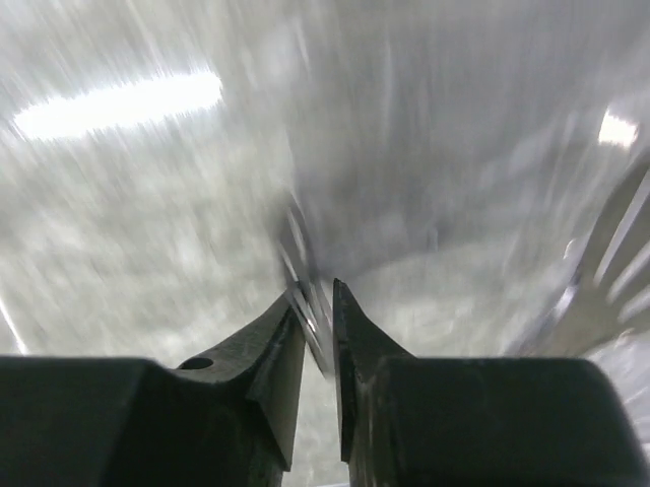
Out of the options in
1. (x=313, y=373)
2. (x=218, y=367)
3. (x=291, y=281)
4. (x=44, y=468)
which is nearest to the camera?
(x=44, y=468)

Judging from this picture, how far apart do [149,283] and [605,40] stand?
0.16 metres

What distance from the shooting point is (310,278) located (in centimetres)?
15.3

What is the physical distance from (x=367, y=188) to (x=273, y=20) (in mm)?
54

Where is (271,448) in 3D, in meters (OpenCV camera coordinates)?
(-0.012, 0.041, 0.078)

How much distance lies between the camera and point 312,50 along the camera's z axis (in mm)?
96

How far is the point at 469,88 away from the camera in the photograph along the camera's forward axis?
4.15 inches

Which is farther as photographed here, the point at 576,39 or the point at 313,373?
the point at 313,373

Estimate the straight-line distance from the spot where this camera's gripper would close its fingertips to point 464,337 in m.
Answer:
0.09

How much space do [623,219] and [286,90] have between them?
0.13 metres

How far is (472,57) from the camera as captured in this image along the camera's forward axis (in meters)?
0.10

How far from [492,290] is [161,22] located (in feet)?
0.49

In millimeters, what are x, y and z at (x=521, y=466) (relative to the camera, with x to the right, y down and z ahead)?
(14, 16, 28)

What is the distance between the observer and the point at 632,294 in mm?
178

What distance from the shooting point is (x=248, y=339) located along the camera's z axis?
9.0cm

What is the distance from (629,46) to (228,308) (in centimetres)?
15.4

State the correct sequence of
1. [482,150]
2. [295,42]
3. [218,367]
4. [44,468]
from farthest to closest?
[482,150]
[295,42]
[218,367]
[44,468]

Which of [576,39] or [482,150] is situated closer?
[576,39]

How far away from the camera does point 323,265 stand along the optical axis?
14.9cm

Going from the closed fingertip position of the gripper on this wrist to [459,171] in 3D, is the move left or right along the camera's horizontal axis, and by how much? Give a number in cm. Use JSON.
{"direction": "right", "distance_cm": 4.5}

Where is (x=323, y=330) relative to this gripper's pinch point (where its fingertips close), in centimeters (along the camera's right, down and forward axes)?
(0.1, 2.1, 2.9)

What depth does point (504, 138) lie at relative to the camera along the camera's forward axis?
117mm

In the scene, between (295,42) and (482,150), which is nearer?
(295,42)

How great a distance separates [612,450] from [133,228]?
134 millimetres

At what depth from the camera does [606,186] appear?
133mm

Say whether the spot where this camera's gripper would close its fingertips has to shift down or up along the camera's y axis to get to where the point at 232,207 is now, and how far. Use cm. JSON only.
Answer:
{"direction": "up", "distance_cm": 2.9}

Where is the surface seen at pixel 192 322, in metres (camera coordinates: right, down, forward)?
(-0.059, 0.034, 0.167)
